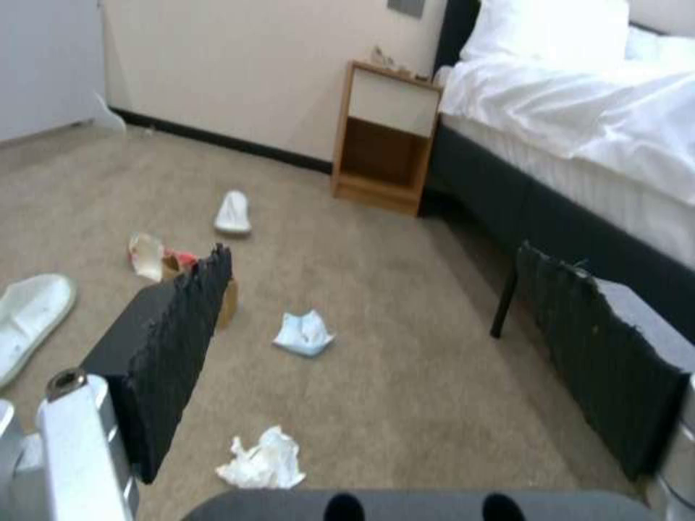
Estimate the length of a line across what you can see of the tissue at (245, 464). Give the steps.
True size ~ 11.8 cm
Edge pixels: (216, 471), (298, 453)
Size in pixels = sqrt((298 - 216)**2 + (471 - 453)**2) = 84 px
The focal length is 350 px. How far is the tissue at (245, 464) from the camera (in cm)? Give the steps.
Distance = focal length * true size / size in pixels = 350 * 11.8 / 84 = 49.2 cm
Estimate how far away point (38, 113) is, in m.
1.294
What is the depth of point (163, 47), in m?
1.647
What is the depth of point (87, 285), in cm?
74.3
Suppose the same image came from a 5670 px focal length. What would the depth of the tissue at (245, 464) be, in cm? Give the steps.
Distance = focal length * true size / size in pixels = 5670 * 11.8 / 84 = 796.5 cm
